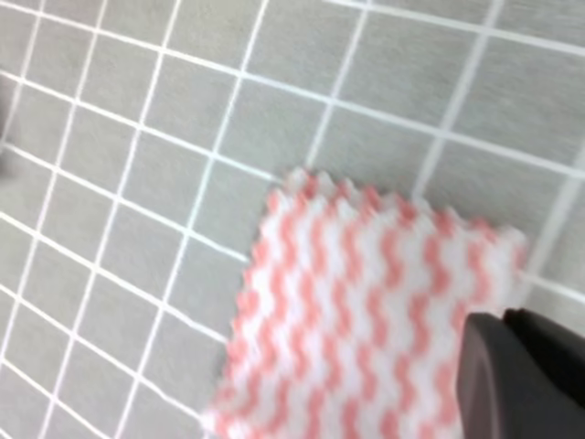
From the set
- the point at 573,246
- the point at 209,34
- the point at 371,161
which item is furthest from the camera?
the point at 209,34

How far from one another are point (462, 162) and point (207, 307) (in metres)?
0.13

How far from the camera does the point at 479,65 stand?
0.689ft

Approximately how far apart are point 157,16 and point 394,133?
0.14 metres

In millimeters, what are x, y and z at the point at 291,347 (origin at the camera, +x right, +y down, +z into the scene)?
(4, 48, 241)

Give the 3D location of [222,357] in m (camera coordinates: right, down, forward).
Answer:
(-0.028, 0.056, 0.257)

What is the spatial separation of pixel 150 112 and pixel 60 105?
0.206 ft

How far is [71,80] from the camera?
0.992ft

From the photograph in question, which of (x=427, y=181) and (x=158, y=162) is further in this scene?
(x=158, y=162)

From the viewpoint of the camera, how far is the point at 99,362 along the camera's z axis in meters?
0.29

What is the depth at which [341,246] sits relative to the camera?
0.23m

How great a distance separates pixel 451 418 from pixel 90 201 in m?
0.20

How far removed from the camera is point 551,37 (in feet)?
0.66

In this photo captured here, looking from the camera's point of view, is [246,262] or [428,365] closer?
[428,365]

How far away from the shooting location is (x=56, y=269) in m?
0.31

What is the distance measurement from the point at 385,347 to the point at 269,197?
8.1 cm

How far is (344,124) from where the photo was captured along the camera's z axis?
0.23 metres

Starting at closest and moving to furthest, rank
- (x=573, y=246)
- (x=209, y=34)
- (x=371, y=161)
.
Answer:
(x=573, y=246) < (x=371, y=161) < (x=209, y=34)

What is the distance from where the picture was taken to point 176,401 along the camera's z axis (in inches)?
10.58

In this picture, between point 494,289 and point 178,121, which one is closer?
point 494,289

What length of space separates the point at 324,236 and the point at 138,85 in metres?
0.13

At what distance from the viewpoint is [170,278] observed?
271 mm

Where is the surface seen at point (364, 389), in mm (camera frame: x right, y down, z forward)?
(33, 62, 226)
